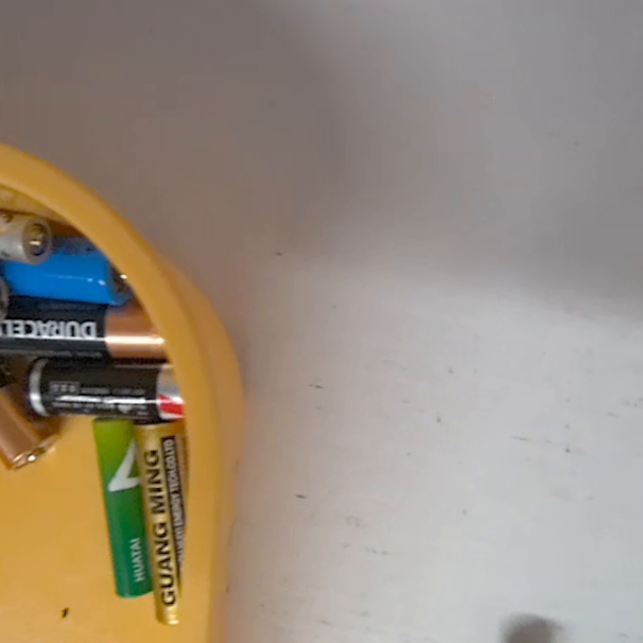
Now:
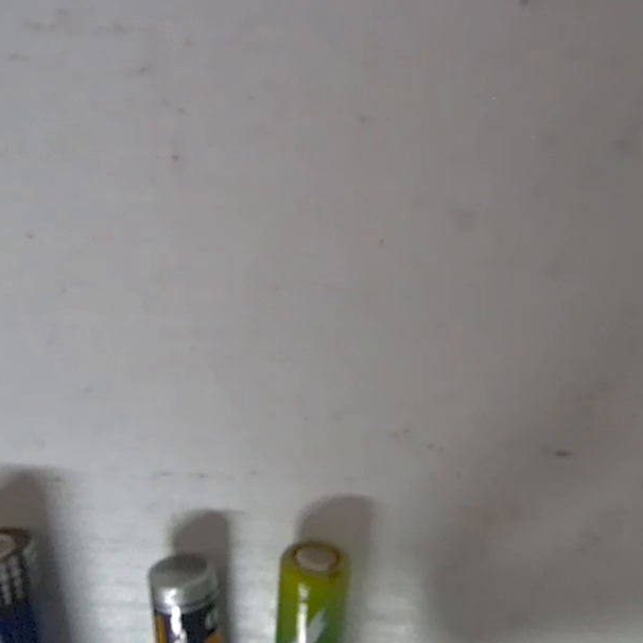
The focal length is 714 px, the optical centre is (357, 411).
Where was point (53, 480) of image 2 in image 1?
[557, 628]
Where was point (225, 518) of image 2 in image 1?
out of view
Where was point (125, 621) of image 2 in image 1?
out of view
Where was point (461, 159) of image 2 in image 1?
out of view
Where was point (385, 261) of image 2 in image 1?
out of view
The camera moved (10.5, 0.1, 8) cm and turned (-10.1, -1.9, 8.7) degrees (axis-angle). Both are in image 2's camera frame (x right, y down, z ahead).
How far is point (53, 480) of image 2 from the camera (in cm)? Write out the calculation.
Match in image 1: (557, 628)
Lens distortion: small, but non-square pixels can throw off triangulation
Depth by eye: about 10.4 cm
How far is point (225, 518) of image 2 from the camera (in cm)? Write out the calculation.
Match in image 1: out of view, so can't triangulate
Depth by eye: about 10.4 cm
